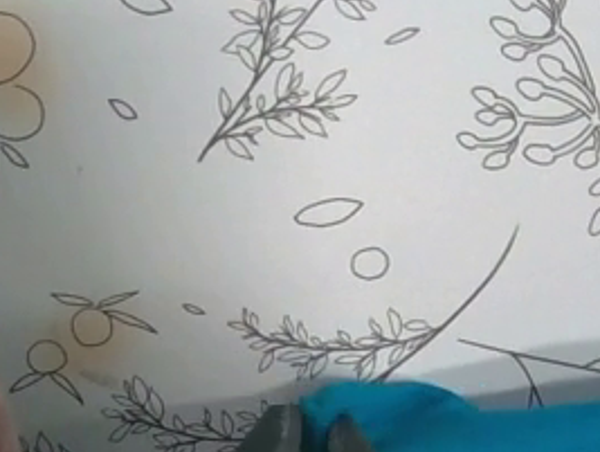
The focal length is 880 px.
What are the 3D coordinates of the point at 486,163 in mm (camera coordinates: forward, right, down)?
(152, 32, -10)

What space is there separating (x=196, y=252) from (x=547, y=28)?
70mm

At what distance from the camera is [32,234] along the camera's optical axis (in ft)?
0.472

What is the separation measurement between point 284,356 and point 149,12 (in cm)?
6.0

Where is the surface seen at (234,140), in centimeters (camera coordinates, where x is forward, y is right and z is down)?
(14.7, -1.1, -1.4)

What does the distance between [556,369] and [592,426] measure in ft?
0.043

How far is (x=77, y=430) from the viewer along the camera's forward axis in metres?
0.146

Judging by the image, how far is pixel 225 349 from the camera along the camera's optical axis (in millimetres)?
148

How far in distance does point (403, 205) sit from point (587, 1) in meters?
0.046

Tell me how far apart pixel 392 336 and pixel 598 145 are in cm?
4.9

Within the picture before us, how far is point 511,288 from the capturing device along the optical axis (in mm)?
154

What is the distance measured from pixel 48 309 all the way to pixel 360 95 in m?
0.062

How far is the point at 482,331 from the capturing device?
15.4 centimetres

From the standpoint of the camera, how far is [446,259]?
152 millimetres

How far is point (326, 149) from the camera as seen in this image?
0.488 ft

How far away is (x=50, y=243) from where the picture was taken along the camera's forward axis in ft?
0.473

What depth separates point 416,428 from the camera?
5.96 inches

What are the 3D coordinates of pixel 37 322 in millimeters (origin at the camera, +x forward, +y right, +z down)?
(145, -43, 16)
